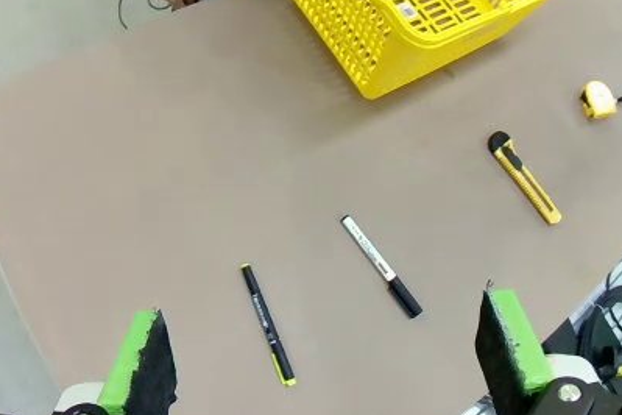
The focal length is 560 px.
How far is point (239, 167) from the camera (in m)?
0.633
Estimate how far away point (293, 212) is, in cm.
62.2
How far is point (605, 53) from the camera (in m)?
0.846
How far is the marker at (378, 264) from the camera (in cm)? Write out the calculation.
Actual size ≈ 13.9 cm
Edge pixels: (343, 217), (417, 316)
Size in the image = √((417 − 343)² + (316 − 217)²) = 124 px
Distance = focal length × actual size / size in the image = 560 × 13.9 / 124 = 62.8 cm
